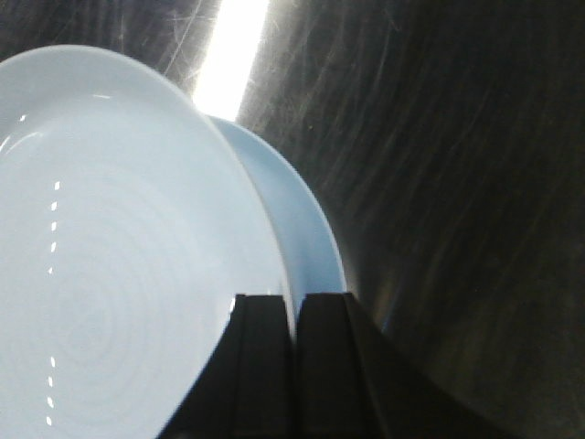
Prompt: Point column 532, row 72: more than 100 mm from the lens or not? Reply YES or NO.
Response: YES.

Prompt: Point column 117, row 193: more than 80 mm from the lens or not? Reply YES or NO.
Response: YES.

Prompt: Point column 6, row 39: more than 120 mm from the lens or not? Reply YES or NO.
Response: YES.

